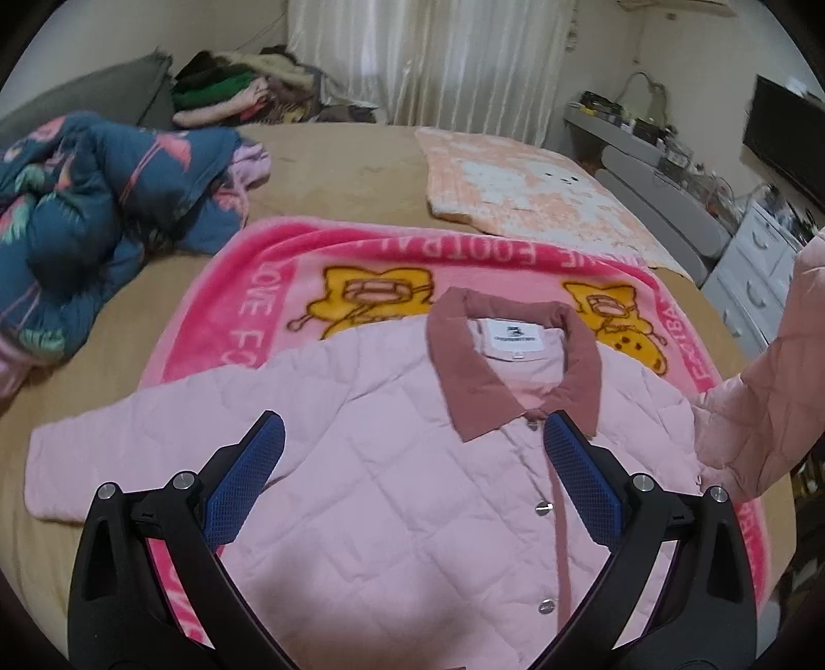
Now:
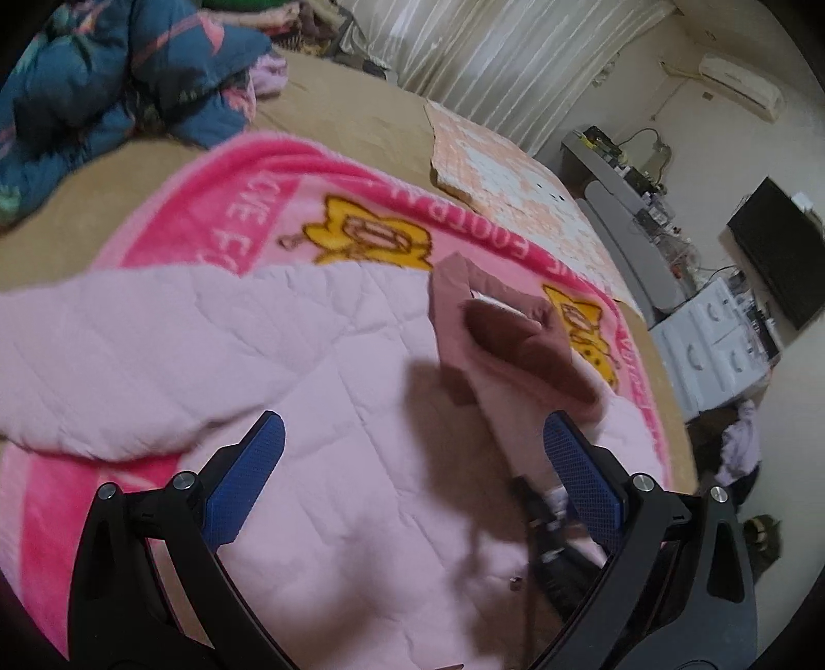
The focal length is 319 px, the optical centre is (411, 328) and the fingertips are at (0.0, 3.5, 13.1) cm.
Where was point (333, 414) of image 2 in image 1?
[343, 474]
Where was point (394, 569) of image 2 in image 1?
[411, 600]
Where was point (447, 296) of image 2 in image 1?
[442, 335]
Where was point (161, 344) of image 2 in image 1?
[199, 439]
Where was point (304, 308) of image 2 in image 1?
[309, 386]
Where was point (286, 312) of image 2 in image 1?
[293, 393]
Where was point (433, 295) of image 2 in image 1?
[430, 338]
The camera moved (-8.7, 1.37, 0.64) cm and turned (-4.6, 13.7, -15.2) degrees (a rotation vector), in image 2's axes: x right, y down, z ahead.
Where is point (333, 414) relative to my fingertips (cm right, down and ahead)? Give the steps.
Match in image 1: (343, 474)
Lens distortion: too large to triangulate
Depth ≈ 23.2 cm
Right of the camera ≈ -6.0 cm
Down from the camera ≈ 6.6 cm
Offset = (right, down, depth) - fingertips = (-6.0, 6.6, 23.2) - (0.0, 3.5, 13.1) = (-6.0, 3.1, 10.1) cm
Would closing now pinch that exact spot? no
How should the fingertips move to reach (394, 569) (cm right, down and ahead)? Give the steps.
Match in image 1: (411, 600)
Lens distortion: too large to triangulate
Depth ≈ 17.9 cm
Right of the camera ≈ -1.3 cm
Down from the camera ≈ 17.2 cm
Offset = (right, down, depth) - fingertips = (-1.3, 17.2, 17.9) - (0.0, 3.5, 13.1) = (-1.3, 13.7, 4.8) cm
Would closing now pinch that exact spot? no
